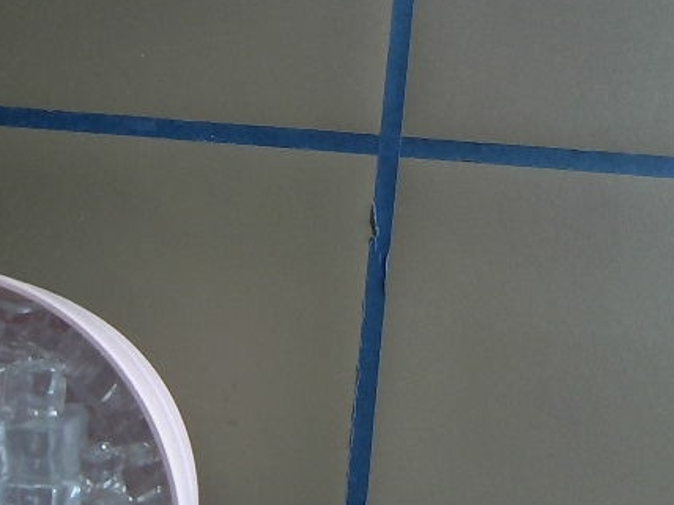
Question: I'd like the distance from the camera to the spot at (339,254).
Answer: Looks like 35.5 centimetres.

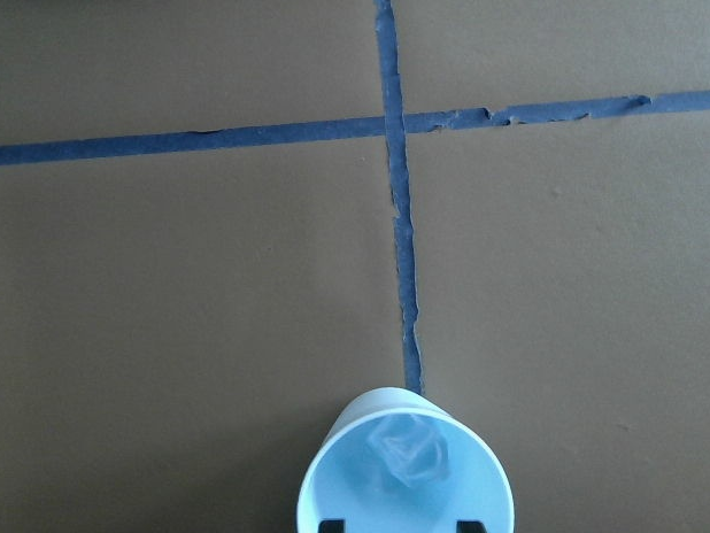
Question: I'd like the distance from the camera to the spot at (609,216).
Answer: Looks like 27.2 centimetres.

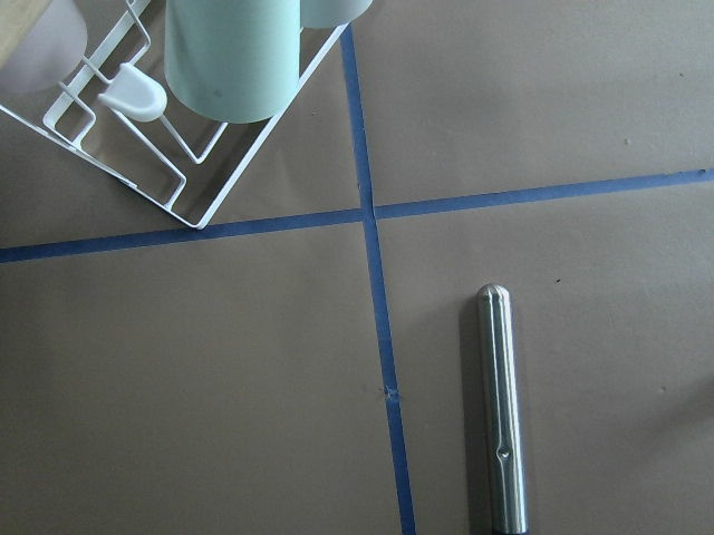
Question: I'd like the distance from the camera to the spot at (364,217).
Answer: Looks like 38.2 centimetres.

